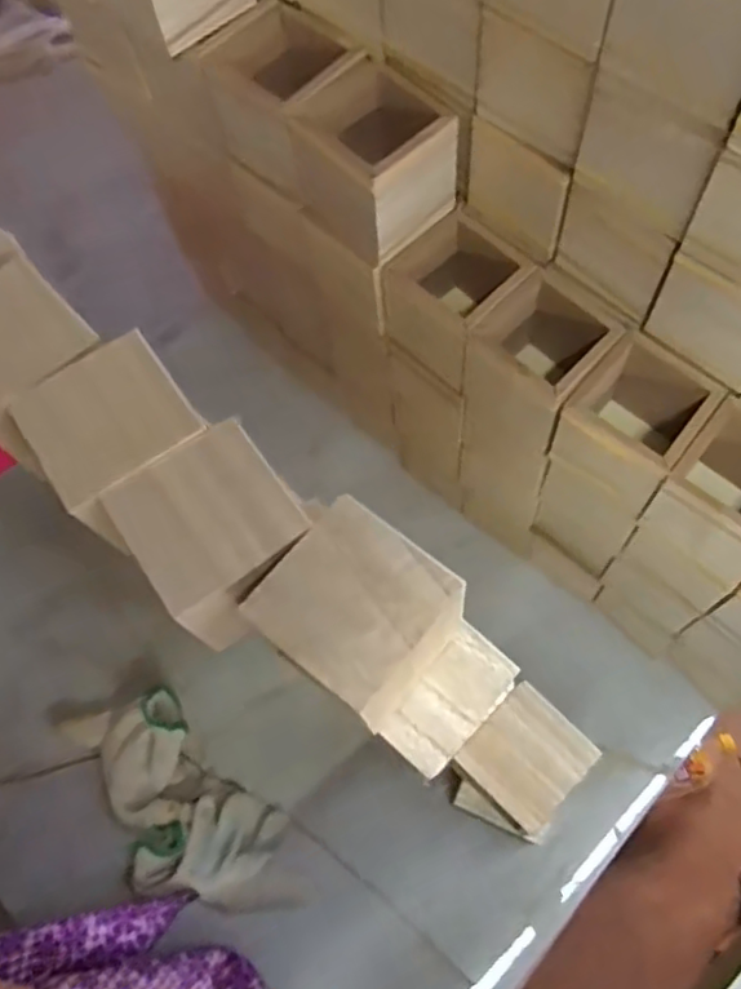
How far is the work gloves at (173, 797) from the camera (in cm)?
78.2
